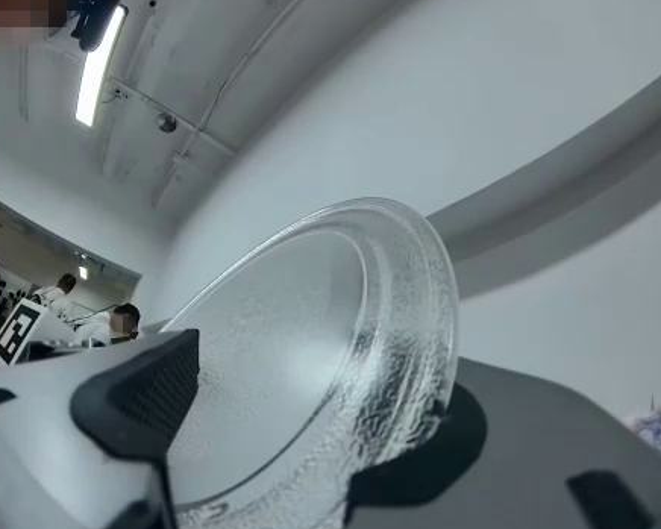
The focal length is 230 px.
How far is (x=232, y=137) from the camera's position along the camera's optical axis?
183.7 centimetres

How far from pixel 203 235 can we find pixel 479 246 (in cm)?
174.2

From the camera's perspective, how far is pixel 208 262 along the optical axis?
1.314 metres

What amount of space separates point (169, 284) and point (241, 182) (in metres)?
1.273

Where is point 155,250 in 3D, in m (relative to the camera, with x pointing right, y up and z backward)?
(-2.333, 0.121, -2.505)

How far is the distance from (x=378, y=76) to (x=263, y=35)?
38.20 inches

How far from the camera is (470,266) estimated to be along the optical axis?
1.872 ft

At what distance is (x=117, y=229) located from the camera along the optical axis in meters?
2.128

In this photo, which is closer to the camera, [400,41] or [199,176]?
[400,41]

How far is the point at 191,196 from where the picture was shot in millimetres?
2471

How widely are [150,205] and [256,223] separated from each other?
2738 millimetres

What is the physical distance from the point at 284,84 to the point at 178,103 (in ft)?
3.529

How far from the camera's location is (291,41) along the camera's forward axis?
1192 millimetres

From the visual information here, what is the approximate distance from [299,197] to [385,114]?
45.7 cm

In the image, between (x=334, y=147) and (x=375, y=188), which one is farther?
(x=334, y=147)

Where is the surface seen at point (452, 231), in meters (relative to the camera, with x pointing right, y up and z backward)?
(0.313, 0.077, -0.573)

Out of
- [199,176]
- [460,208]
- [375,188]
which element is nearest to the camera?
[460,208]

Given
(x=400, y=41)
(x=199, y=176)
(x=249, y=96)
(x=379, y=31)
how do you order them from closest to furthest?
(x=400, y=41) < (x=379, y=31) < (x=249, y=96) < (x=199, y=176)

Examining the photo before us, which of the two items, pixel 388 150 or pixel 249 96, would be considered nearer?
pixel 388 150

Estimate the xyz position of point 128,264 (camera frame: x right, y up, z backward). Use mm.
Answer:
(-2505, -86, -2179)

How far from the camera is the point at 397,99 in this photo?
2.327ft

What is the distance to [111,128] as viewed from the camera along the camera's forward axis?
4.856 feet

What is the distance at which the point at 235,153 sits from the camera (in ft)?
6.489
